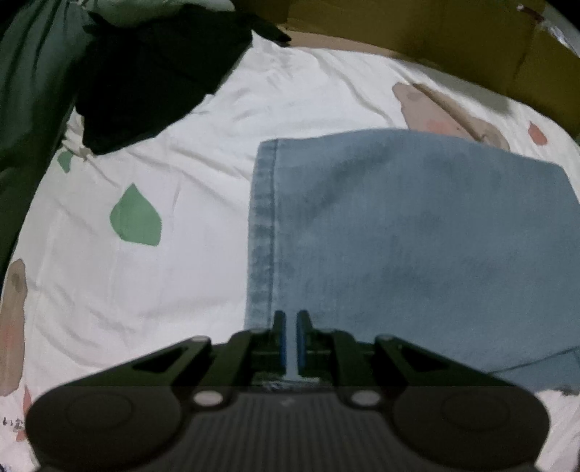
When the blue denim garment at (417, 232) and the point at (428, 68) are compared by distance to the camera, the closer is the blue denim garment at (417, 232).
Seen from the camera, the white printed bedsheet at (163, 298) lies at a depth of 208 millimeters.
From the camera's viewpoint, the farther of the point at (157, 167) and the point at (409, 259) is the point at (157, 167).
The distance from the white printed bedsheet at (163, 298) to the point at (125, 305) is 40 millimeters.
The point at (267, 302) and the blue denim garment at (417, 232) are 125 millimeters apart.
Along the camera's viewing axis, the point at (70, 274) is 217 millimeters out.
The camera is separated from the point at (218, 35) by 262 millimeters.
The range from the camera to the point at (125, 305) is 206 millimeters.
